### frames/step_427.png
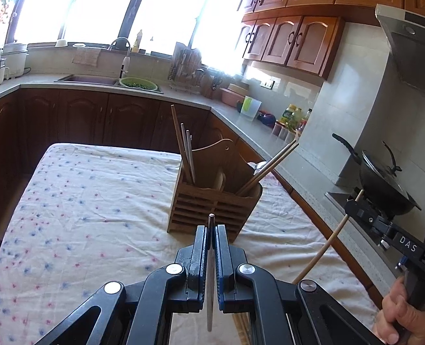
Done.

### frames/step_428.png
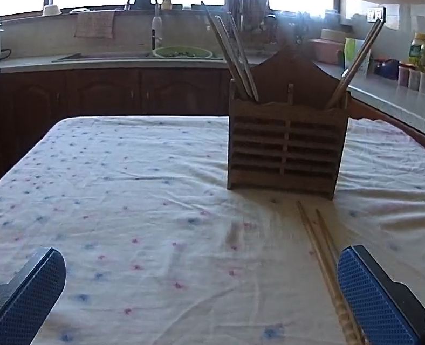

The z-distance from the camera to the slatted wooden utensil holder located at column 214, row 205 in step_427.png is 34.6 centimeters.
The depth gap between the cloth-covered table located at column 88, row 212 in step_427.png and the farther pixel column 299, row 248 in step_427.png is 11.7 centimeters.
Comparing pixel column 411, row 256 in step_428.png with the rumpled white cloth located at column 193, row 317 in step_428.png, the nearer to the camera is the rumpled white cloth located at column 193, row 317 in step_428.png.
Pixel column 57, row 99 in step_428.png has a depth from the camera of 139.2 centimeters.
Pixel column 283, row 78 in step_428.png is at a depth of 42.4 centimeters.
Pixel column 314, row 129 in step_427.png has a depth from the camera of 97.1 centimeters.
